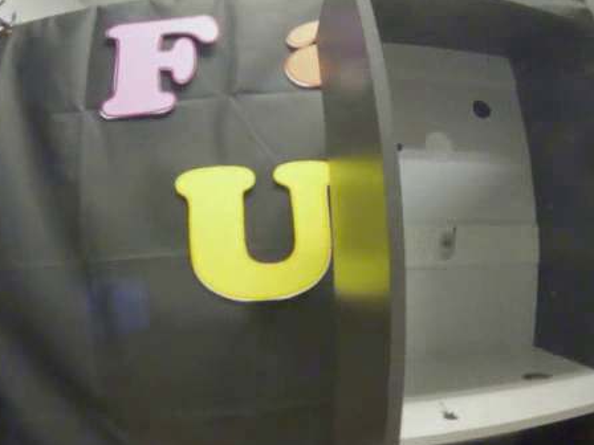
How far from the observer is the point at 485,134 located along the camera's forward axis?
718 millimetres

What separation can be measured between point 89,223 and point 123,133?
25.1cm

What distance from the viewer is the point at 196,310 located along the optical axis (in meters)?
0.83

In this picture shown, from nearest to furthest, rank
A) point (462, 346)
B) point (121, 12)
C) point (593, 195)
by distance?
point (593, 195) < point (462, 346) < point (121, 12)

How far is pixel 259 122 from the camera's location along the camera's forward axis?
94.1cm

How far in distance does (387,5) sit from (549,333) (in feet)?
2.15

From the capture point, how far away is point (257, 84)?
96.6 centimetres

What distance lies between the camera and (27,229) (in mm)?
803

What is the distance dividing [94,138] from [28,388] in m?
0.67

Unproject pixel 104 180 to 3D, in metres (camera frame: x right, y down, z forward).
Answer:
(-0.424, -0.118, 0.873)

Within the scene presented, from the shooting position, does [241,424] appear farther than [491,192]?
Yes

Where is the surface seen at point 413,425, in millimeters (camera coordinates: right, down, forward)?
(136, 249, 407)

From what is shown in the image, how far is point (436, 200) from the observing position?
0.69 m

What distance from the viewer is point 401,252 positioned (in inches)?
14.99

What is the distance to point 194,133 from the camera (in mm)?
924

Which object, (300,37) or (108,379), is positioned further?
(300,37)

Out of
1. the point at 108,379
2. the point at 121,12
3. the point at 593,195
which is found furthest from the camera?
the point at 121,12

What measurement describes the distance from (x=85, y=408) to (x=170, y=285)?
1.247ft

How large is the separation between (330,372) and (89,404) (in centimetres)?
54.4

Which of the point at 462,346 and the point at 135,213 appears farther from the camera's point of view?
the point at 135,213

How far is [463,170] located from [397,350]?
456 millimetres

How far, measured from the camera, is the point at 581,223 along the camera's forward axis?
56.8 centimetres

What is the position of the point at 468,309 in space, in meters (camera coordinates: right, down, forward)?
(0.300, 0.159, 0.676)
